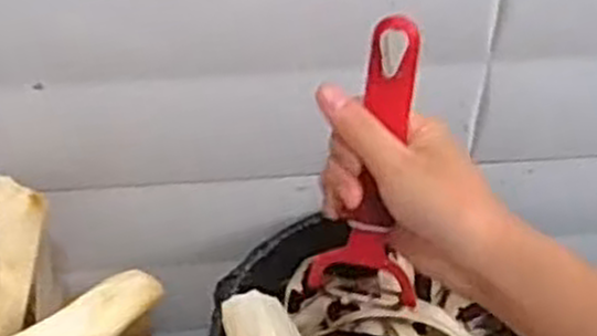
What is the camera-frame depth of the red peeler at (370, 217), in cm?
46.6
